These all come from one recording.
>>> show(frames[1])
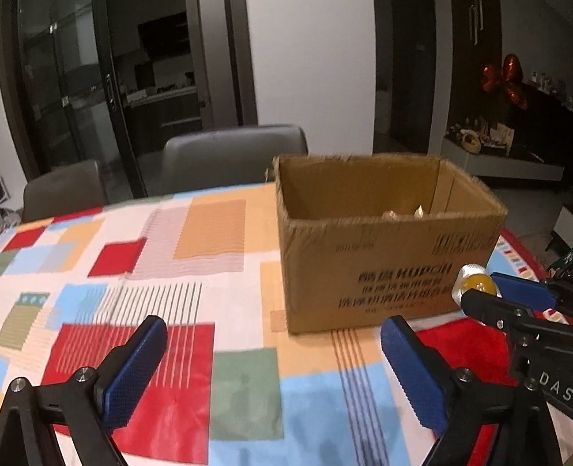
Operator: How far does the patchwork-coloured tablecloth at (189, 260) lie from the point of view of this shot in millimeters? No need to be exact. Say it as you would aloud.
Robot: Four hundred one millimetres.
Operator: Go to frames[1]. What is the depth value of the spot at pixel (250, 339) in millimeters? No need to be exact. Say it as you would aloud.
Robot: Two hundred eighty-eight millimetres.
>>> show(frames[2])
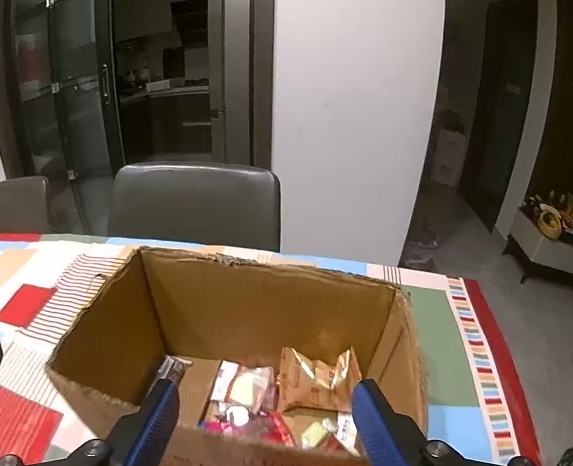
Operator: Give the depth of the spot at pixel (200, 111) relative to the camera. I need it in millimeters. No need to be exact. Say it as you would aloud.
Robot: Three thousand seven millimetres.
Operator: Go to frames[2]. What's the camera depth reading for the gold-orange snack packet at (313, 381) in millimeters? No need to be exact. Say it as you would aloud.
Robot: Two hundred fifty-six millimetres.
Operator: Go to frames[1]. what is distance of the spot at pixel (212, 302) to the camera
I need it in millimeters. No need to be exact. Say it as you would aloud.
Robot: Three hundred thirty-four millimetres.
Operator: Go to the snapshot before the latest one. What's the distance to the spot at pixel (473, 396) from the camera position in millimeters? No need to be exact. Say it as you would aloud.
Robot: Fifty-six millimetres.
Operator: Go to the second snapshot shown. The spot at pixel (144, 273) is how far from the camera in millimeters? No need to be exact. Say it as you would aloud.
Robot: Two hundred seventy-five millimetres.
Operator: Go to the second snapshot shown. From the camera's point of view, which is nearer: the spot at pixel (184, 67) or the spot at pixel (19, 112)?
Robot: The spot at pixel (19, 112).
